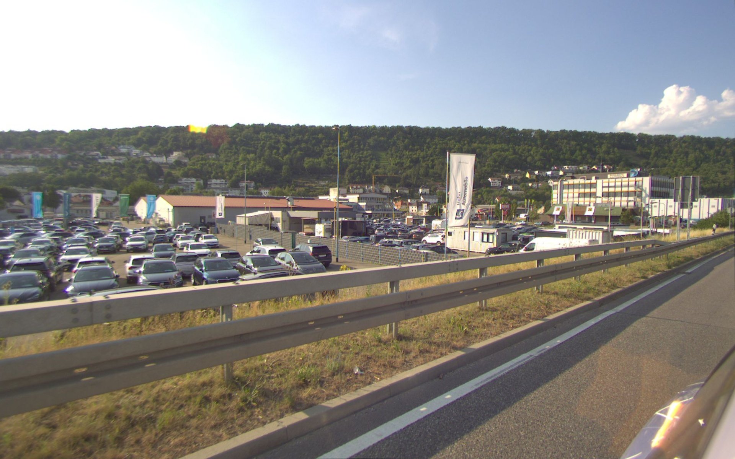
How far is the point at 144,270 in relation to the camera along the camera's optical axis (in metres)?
17.7

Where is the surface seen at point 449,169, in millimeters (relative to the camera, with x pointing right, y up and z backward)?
(4815, 2998, -21136)

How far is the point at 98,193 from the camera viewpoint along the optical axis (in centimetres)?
6404

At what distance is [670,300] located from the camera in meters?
7.13

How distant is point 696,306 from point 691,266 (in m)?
8.05

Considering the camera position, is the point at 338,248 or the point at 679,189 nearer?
the point at 679,189

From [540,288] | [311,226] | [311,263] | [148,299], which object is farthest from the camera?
[311,226]

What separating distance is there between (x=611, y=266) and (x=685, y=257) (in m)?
5.93

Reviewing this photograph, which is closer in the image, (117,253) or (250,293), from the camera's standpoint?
(250,293)

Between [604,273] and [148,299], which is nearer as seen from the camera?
[604,273]

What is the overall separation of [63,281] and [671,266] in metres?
29.1

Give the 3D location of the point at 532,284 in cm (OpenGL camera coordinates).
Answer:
(272, -91, -609)

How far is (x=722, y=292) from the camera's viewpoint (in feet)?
25.8

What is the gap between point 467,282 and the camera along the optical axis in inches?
296

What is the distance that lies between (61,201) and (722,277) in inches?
3126

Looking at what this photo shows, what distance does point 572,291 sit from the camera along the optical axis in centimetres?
715

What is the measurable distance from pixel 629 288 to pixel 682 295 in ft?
2.97

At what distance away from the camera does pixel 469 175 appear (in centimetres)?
2140

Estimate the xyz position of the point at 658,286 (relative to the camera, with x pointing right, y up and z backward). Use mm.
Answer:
(6676, -1330, -8568)

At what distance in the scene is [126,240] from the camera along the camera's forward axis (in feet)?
130

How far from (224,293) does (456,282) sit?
13.5m

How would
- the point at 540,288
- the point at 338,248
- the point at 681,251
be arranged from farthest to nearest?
the point at 338,248, the point at 681,251, the point at 540,288

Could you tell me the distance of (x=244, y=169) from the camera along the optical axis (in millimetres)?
49729
